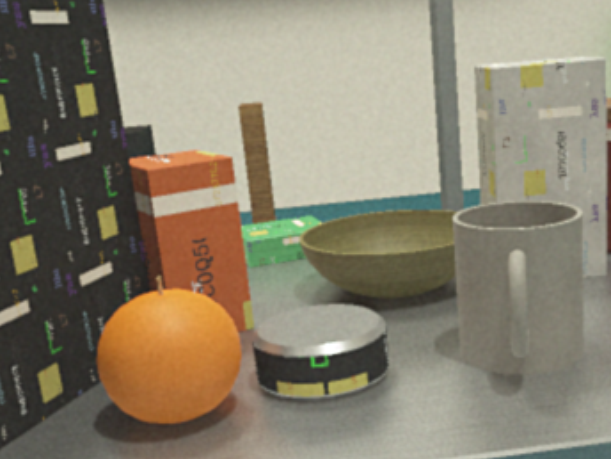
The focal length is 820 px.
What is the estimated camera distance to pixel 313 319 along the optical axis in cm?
52.8

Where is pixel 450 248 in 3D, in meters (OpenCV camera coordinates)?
(0.111, 0.014, 0.622)

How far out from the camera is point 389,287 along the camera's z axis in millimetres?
636

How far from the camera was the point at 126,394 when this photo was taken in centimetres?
45.3

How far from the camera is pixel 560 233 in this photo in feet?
1.551

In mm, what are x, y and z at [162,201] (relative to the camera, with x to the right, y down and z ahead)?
(-98, -19, 583)

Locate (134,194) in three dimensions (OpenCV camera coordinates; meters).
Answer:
(-0.120, -0.024, 0.596)

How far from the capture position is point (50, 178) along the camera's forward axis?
0.518 m

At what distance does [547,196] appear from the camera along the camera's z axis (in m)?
0.647

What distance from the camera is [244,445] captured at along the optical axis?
0.444 m

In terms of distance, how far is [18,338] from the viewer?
491 millimetres

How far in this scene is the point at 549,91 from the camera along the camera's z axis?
629mm

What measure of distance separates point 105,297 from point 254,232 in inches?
11.32
